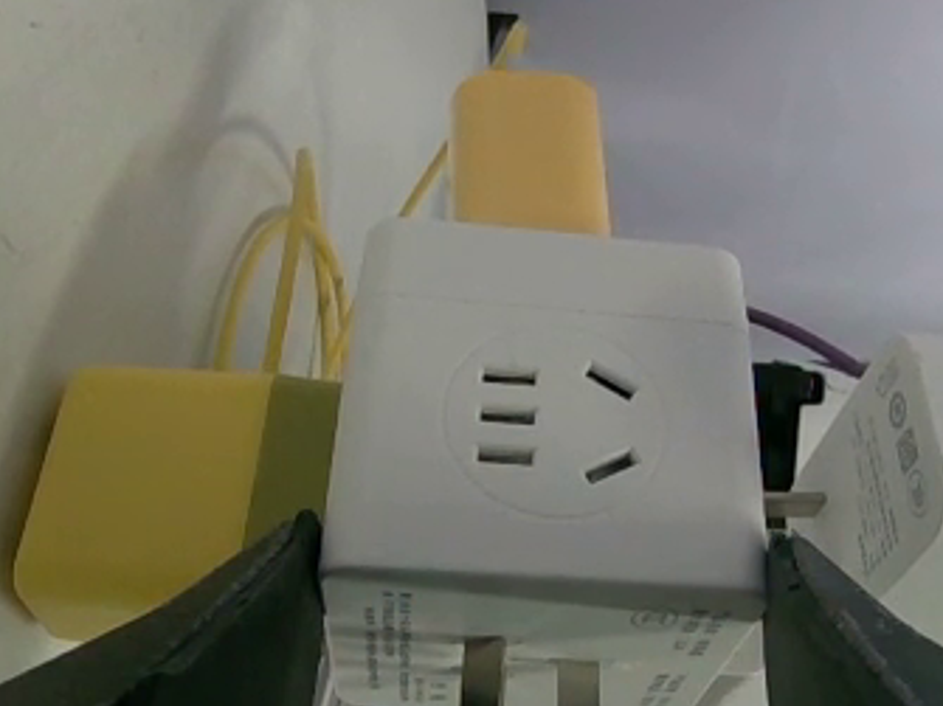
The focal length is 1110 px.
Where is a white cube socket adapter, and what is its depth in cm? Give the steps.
Position in the image: (544, 533)
Opposite edges: (331, 493), (762, 536)
Span in the image = √((762 - 331)² + (536 - 493)²) = 433 px
True span ≈ 5.7 cm
Depth = focal length · true span / span in the image = 1110 · 5.7 / 433 = 14.6 cm
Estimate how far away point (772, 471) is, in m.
0.445
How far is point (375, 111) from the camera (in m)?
0.361
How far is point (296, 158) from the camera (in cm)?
27.9
